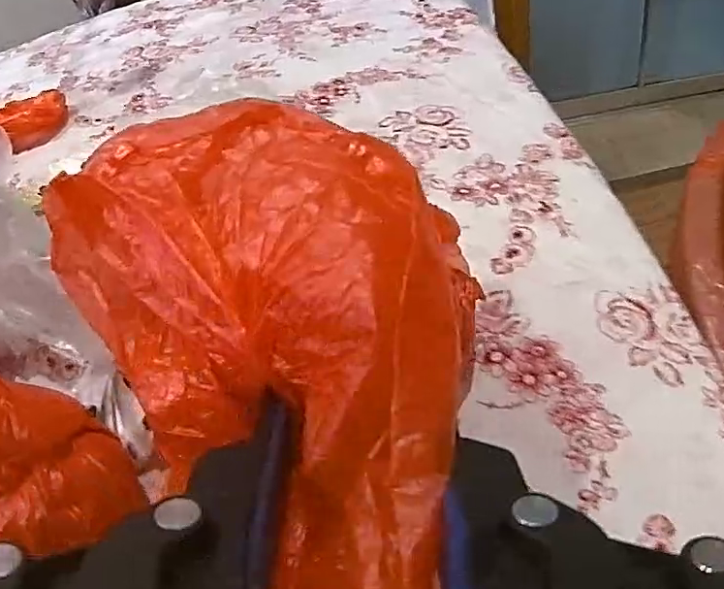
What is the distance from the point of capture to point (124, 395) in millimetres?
170

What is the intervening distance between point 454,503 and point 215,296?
0.060 metres

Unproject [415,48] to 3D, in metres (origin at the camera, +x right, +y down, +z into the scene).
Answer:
(0.028, -0.129, 0.293)

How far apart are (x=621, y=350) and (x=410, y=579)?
4.12 inches

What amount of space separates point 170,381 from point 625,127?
5.002ft

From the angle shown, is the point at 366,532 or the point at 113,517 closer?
the point at 366,532

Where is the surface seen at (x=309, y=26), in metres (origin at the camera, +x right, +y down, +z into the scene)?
(-0.031, -0.160, 0.330)

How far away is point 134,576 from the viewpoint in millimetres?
64

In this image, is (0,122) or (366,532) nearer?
(366,532)

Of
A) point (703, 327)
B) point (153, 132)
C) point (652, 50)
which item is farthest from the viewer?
point (652, 50)

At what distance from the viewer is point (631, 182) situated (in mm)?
1263

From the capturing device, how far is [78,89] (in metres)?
0.333

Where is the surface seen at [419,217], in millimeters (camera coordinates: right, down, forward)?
(12, -16, 120)

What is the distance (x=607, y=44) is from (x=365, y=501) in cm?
151.0

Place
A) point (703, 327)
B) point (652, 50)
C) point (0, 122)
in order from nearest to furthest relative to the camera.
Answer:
point (703, 327)
point (0, 122)
point (652, 50)

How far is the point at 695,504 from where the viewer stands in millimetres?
126

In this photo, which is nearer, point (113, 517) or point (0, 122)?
point (113, 517)

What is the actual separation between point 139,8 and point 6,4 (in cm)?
54.4

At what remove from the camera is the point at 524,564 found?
0.073m

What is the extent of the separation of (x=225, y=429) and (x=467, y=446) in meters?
0.048

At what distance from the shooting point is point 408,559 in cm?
8.5

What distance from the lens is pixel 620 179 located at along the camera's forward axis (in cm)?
127.2

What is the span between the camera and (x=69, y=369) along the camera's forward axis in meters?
0.183
